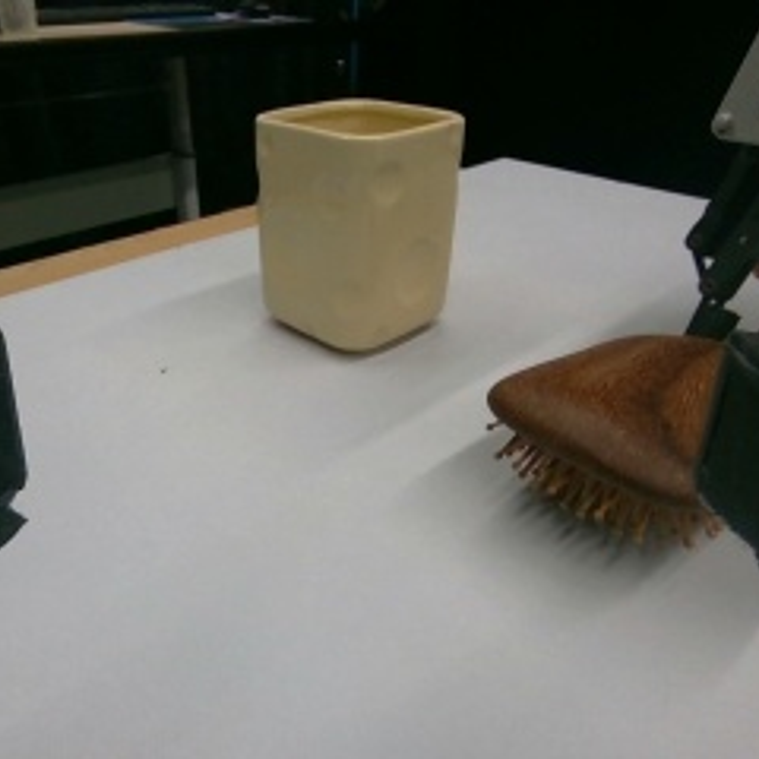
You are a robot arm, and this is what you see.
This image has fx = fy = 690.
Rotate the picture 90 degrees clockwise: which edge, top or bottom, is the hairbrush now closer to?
bottom
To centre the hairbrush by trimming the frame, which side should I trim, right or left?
left
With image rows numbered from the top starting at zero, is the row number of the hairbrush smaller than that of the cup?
no
